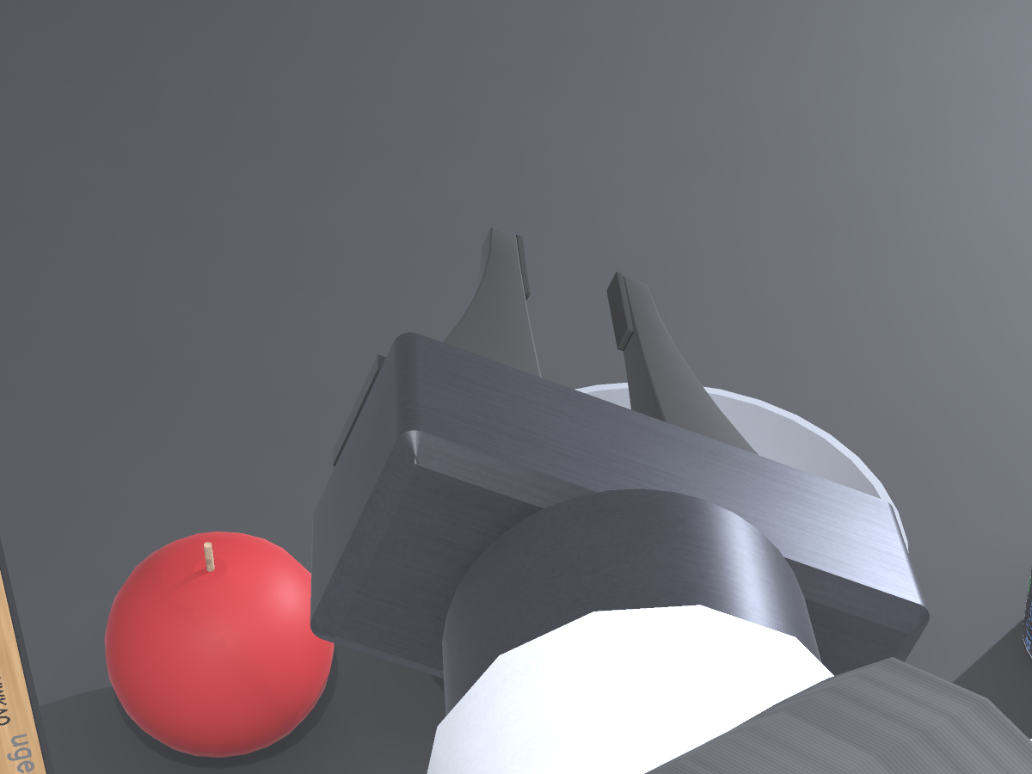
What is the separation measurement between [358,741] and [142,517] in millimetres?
133

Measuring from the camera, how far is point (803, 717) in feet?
1.12

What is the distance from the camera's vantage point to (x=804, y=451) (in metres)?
0.88

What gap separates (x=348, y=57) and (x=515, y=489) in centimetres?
73.8

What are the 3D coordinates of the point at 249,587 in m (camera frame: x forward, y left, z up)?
(0.797, 0.082, -0.062)

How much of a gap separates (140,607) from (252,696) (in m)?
0.04

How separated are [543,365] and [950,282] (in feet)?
0.55

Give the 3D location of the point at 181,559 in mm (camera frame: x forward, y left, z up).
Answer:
(806, 103, -53)

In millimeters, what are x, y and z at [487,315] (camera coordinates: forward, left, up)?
(507, 6, 14)

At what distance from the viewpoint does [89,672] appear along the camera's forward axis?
85.9 cm

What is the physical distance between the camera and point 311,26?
45.53 inches

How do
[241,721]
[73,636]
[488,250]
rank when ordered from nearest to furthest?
[488,250], [241,721], [73,636]

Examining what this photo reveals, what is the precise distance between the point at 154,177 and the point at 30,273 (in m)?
0.08

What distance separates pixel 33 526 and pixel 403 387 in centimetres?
50.7

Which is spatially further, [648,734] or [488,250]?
[488,250]

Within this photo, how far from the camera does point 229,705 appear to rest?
791 millimetres

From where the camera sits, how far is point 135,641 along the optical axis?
0.80m

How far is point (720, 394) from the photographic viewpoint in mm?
897

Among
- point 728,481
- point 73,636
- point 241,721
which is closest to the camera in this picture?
point 728,481

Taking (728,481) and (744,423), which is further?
(744,423)

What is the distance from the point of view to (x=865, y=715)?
0.34m

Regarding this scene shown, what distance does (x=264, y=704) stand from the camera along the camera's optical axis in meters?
0.80

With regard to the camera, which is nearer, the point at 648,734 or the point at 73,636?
the point at 648,734
